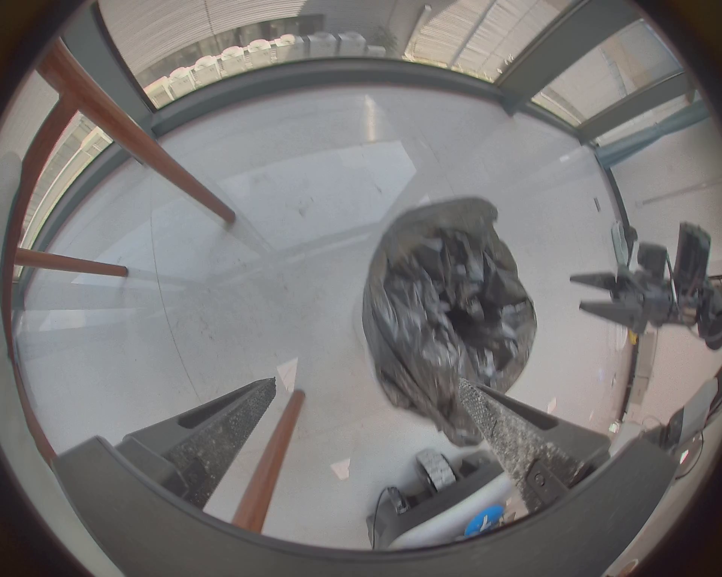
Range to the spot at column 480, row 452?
43.9 centimetres
